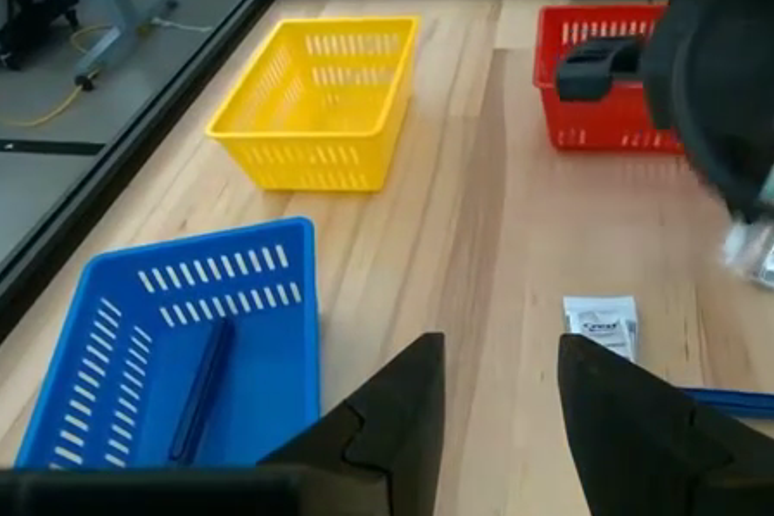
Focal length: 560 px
Operator: Relative to the gripper, is the blue basket at (x=156, y=270) positioned on the left or the right in this image?
Robot: left
Operator: I need the yellow basket at (x=329, y=28) at the blue basket at (x=156, y=270). Do I move it left or right in the picture?
Robot: left
Operator: Judging by the image, which way, down or up, should the yellow basket at (x=329, y=28) go to reach the blue basket at (x=156, y=270)?
Robot: down
Operator: Would the gripper fingertips undershoot the blue basket at (x=156, y=270) given a forward move of 0.13 m? (yes/no)
Robot: yes
